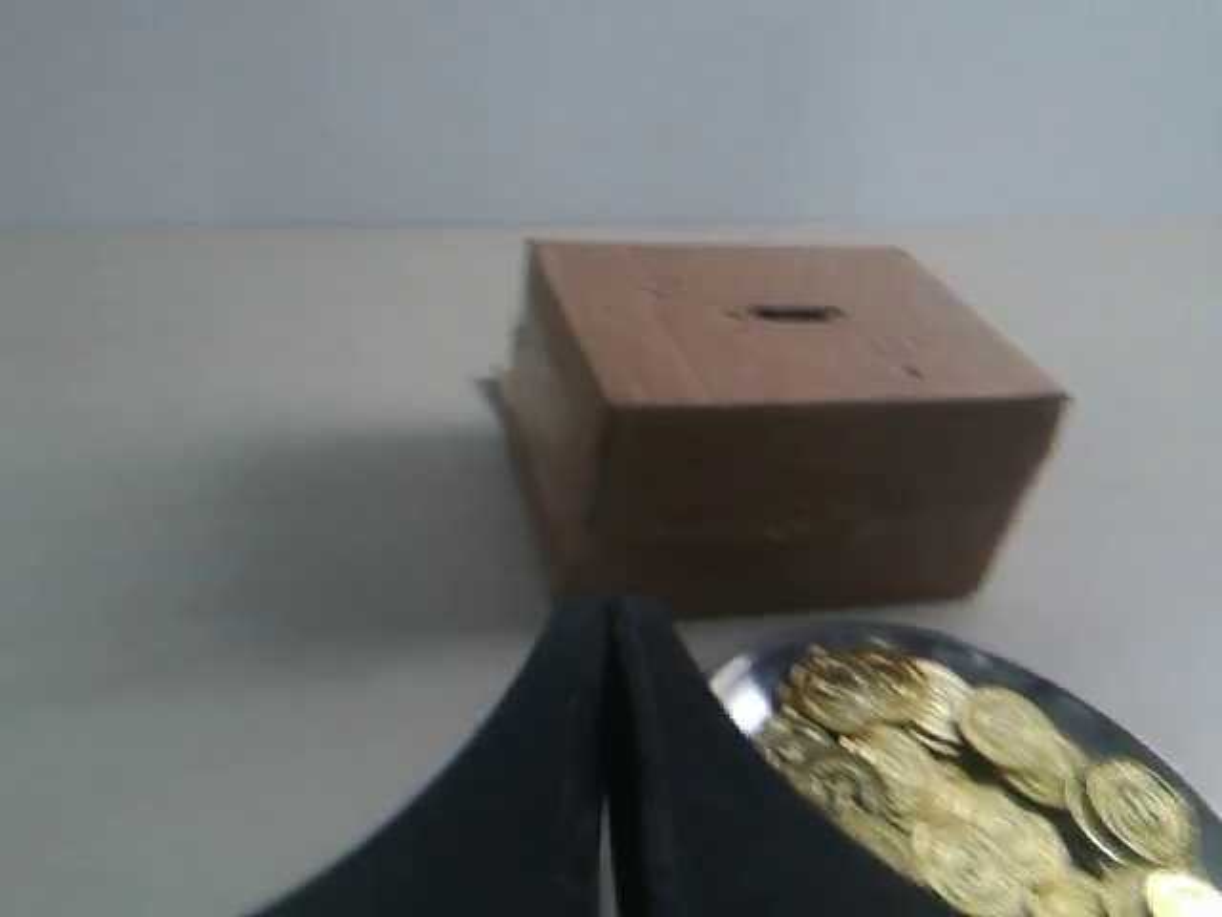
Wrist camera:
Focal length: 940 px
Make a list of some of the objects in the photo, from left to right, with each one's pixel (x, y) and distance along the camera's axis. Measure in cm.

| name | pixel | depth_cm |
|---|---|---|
| brown cardboard box | [705, 430] | 33.0 |
| round metal plate | [747, 684] | 34.7 |
| gold coin | [839, 782] | 32.0 |
| gold coin | [842, 692] | 34.9 |
| gold coin | [905, 768] | 32.9 |
| gold coin | [946, 749] | 34.2 |
| gold coin | [948, 694] | 35.8 |
| gold coin | [957, 860] | 30.5 |
| gold coin | [1007, 728] | 34.8 |
| gold coin | [1035, 851] | 31.3 |
| gold coin | [1045, 786] | 33.3 |
| gold coin | [1083, 816] | 32.3 |
| gold coin | [1142, 810] | 32.4 |

